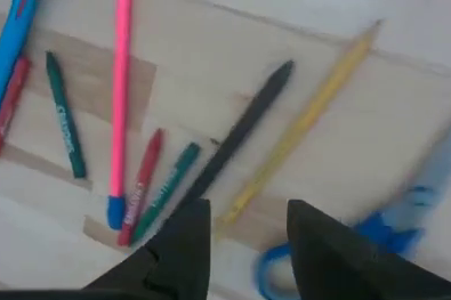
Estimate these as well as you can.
If air were blown at the red crayon from the photo's middle outward, which way would the red crayon be pushed, left or right?
Left.
When handing tools across in bottom-to-top image order, which of the yellow pencil seen at 306,124 or the red crayon passes over first?
The red crayon.
If the red crayon were turned to face away from the yellow pencil seen at 306,124, which way would it face in the image, left or right?
Left.
If the dark pencil seen at 234,148 stays put and the yellow pencil seen at 306,124 is nudged sideways toward it, is the yellow pencil seen at 306,124 nudged right or left?
Left.
